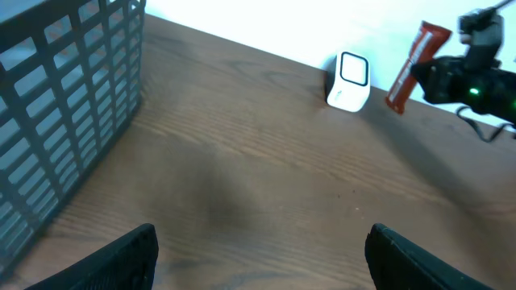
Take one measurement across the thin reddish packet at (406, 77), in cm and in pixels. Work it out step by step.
Actual span ≈ 16.0 cm
Edges: (389, 106), (438, 26)
Span in pixels = sqrt((438 - 389)^2 + (106 - 26)^2) = 94 px
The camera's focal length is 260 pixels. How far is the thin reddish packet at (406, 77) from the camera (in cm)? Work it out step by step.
Distance from the camera = focal length * actual span / span in pixels = 260 * 16.0 / 94 = 44.3 cm
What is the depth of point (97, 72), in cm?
25.9
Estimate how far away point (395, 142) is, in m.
0.612
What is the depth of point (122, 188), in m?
0.370
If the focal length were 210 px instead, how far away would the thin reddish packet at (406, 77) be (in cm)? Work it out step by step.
Distance from the camera = focal length * actual span / span in pixels = 210 * 16.0 / 94 = 35.7 cm
